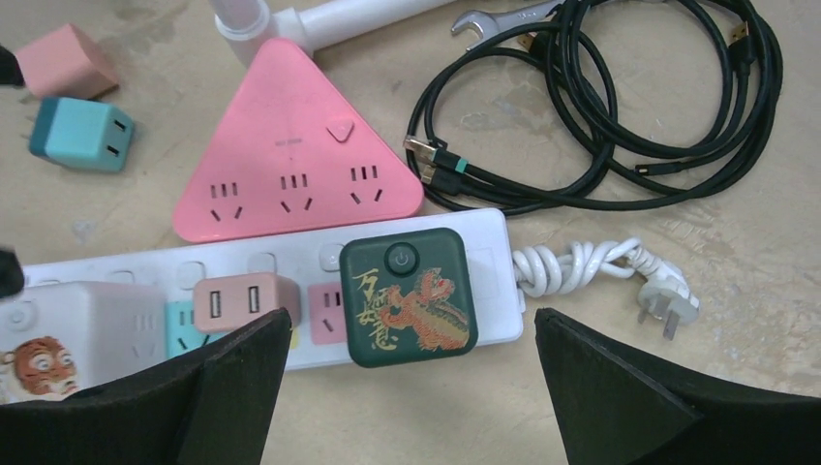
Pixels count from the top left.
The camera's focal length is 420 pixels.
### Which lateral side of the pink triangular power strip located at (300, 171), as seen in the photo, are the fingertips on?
Right

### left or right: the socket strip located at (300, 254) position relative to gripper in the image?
Left

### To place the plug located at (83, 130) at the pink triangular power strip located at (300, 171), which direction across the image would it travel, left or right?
Right

